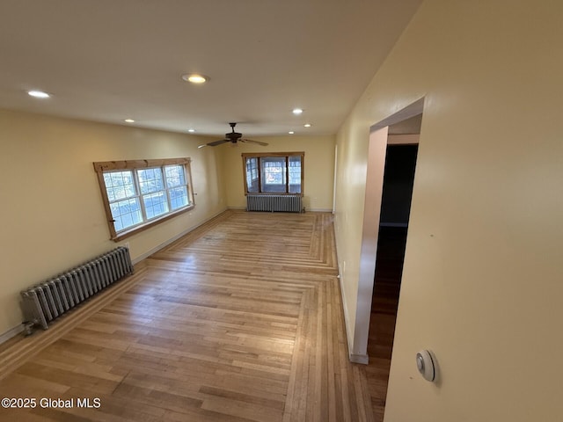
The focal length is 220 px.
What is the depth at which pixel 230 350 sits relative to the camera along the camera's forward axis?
2.33 meters

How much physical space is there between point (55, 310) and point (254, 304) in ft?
7.88

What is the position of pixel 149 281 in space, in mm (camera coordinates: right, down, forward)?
(-2130, 1147, 3623)

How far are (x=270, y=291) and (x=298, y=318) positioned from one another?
68 centimetres

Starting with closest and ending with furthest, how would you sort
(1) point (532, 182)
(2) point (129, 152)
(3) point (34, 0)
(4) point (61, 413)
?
(1) point (532, 182) < (3) point (34, 0) < (4) point (61, 413) < (2) point (129, 152)

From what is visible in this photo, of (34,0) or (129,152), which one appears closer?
(34,0)

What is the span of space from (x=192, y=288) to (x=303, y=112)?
2978 millimetres

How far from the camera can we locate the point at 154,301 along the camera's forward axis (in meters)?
3.14

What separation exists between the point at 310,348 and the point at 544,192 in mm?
2469

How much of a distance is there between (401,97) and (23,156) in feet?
12.5

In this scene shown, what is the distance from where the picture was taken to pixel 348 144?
304cm

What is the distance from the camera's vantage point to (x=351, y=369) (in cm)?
211

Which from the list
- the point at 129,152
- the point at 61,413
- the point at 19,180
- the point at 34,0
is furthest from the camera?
the point at 129,152

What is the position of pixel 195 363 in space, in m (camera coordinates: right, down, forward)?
(-0.84, 1.49, 2.19)

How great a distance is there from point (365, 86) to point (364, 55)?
2.00 feet

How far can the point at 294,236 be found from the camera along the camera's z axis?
533 centimetres

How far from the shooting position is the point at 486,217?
51cm

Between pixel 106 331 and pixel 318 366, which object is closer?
pixel 318 366

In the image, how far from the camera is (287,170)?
730 centimetres

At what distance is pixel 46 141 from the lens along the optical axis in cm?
276

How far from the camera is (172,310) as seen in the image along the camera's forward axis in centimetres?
293

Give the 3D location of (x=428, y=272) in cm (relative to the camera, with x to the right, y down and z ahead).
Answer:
(52, 22, 79)

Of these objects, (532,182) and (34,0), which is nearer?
(532,182)
